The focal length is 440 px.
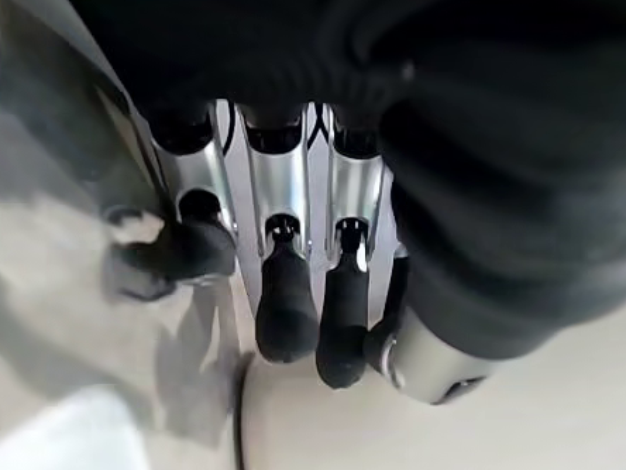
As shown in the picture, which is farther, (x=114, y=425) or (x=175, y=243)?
(x=175, y=243)

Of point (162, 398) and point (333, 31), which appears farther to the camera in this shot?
point (162, 398)

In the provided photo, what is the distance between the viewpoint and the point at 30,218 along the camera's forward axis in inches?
2.46

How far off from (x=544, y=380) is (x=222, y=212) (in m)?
0.137

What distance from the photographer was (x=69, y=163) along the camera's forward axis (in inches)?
2.90

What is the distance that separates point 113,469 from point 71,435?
0.053 feet

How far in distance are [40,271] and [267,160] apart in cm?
6.9

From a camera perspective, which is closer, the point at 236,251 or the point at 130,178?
the point at 130,178

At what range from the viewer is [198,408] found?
0.394ft

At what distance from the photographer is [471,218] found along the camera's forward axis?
0.061 m

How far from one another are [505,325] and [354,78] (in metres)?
0.046

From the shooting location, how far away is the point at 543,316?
0.221 feet

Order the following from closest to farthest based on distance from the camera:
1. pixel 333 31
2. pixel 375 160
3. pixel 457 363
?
pixel 333 31 < pixel 457 363 < pixel 375 160

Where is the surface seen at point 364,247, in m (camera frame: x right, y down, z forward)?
(0.017, 0.004, 0.146)

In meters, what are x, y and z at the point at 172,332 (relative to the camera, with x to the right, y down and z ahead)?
(-0.035, 0.025, 0.109)

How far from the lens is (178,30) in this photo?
6.6 centimetres

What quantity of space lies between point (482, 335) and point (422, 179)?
3.4 centimetres

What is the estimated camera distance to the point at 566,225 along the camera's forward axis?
0.054 m

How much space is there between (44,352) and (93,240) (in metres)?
0.023

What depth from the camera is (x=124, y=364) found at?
0.083 metres

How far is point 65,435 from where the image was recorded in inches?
2.45

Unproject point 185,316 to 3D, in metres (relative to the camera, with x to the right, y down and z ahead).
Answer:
(-0.035, 0.022, 0.118)

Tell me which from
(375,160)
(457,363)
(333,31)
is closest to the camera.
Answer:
(333,31)
